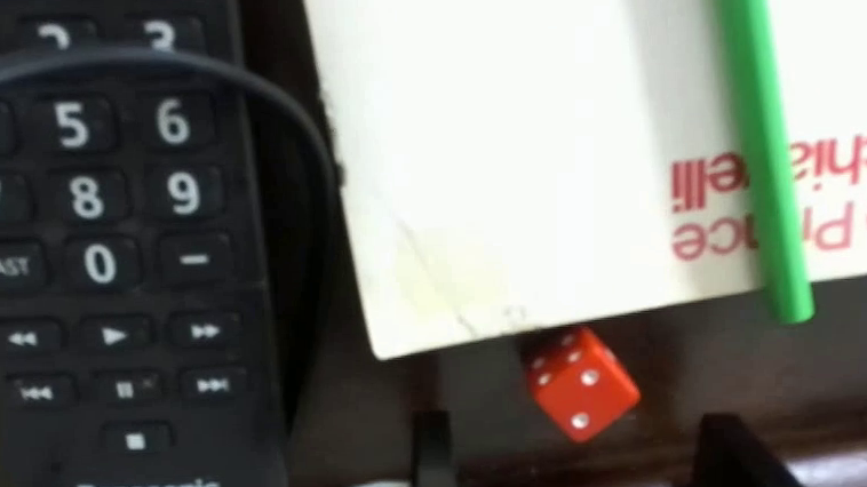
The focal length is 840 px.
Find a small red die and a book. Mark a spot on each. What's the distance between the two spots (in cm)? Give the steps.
Small red die: at (582, 385), depth ≈ 16.4 cm
Book: at (525, 172), depth ≈ 15.2 cm
Difference across the image ≈ 4.1 cm
Depth difference = 16.4 − 15.2 = 1.2 cm
Total distance = √(difference across the image² + depth difference²) = √(4.1² + 1.2²) = 4.3 cm
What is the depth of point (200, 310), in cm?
13.9
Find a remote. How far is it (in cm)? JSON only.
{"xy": [113, 297], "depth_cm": 13.7}
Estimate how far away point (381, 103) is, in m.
0.14
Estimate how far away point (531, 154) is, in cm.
15.1
